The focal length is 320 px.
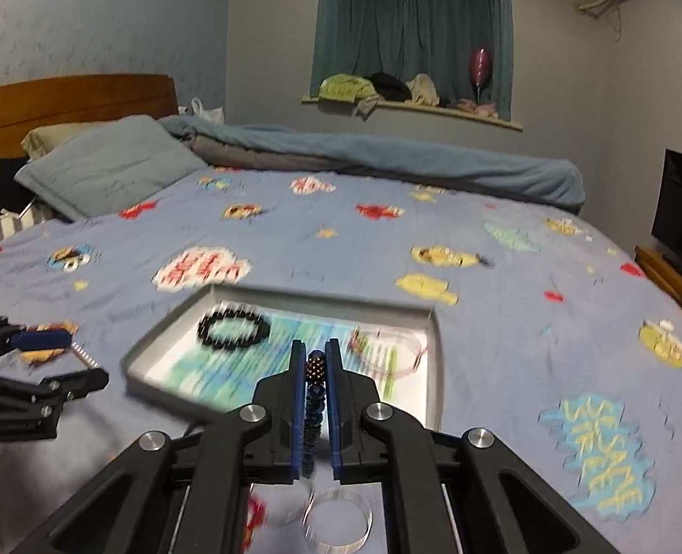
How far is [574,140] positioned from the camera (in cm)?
176.6

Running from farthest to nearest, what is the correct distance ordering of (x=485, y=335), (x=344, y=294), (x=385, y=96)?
(x=385, y=96), (x=344, y=294), (x=485, y=335)

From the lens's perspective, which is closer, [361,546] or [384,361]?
[361,546]

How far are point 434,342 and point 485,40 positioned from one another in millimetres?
2856

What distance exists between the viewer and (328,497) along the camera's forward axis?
19.2cm

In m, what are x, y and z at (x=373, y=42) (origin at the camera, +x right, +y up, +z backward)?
(0.332, 2.039, -2.262)

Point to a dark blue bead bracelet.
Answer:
(315, 403)

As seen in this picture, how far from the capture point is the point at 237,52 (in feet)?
6.489

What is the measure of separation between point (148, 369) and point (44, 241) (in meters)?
0.595

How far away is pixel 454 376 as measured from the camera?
310mm

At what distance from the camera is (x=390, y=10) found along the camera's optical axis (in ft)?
6.845

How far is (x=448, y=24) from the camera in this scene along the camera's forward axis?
2.055m

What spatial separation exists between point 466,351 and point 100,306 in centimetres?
50.1

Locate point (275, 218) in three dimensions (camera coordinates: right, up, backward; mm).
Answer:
(-151, 137, -729)

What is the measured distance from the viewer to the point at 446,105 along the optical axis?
2.213m

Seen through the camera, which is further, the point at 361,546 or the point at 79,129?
the point at 79,129

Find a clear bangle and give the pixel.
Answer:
(339, 523)

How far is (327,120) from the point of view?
2160mm

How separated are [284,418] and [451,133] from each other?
2.368 metres
